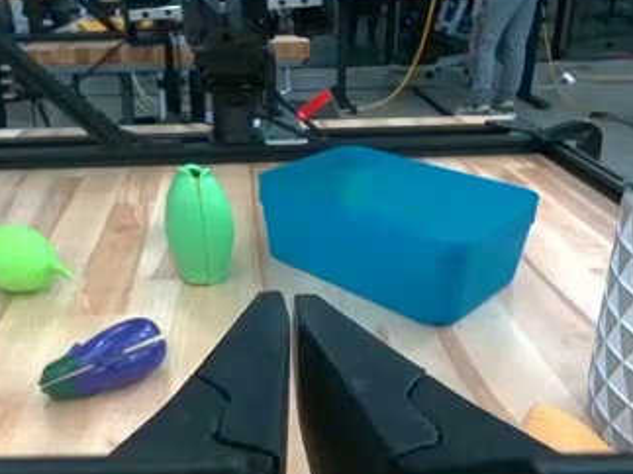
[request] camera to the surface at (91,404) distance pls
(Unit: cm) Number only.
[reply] 35.2
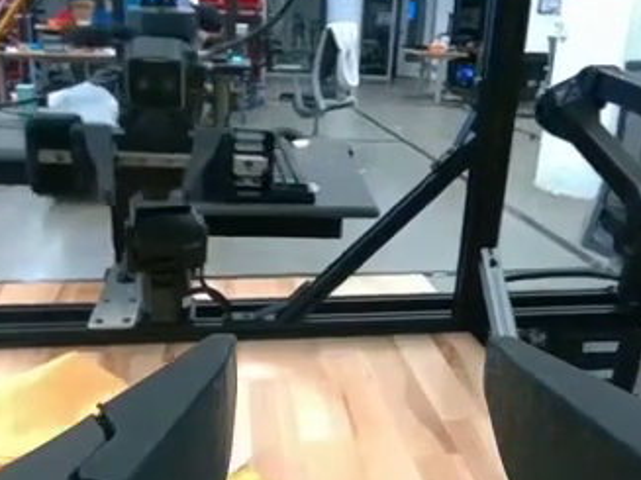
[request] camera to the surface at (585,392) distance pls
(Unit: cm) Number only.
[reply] 8.2
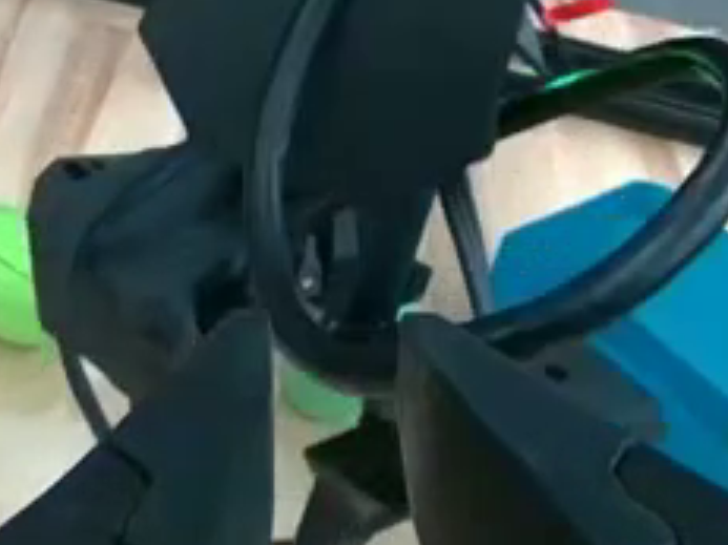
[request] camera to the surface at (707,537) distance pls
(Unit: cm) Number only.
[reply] 6.8
